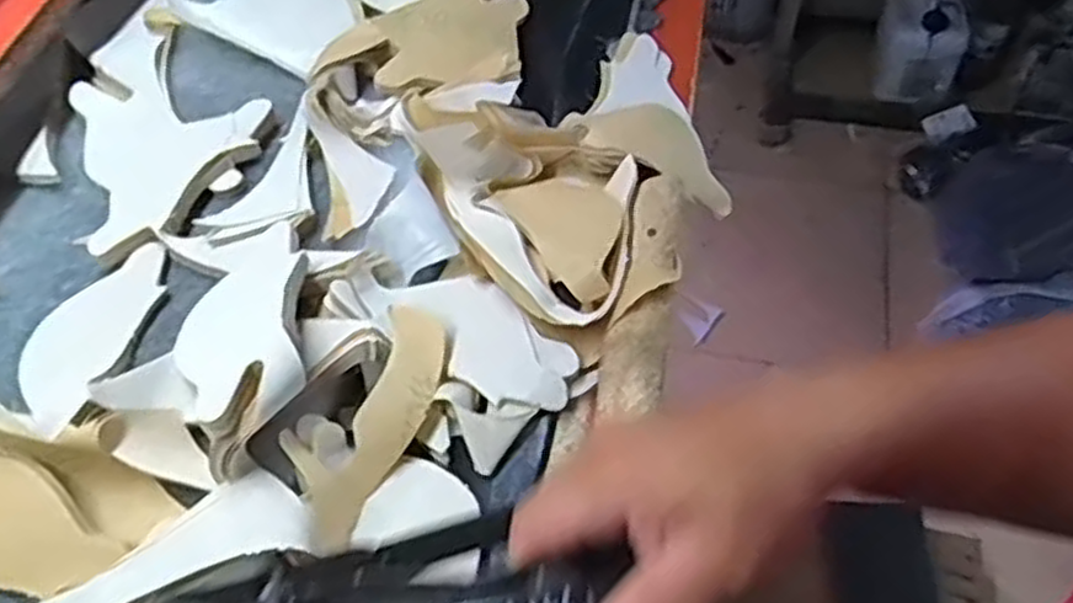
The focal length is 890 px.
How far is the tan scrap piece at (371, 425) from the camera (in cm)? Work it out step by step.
Edge pixels: (447, 327), (310, 547)
True span ~ 16.0 cm
Span in pixels = sqrt((447 - 310)**2 + (547 - 327)**2) = 259 px
Depth = focal length * true span / span in pixels = 890 * 16.0 / 259 = 55.0 cm
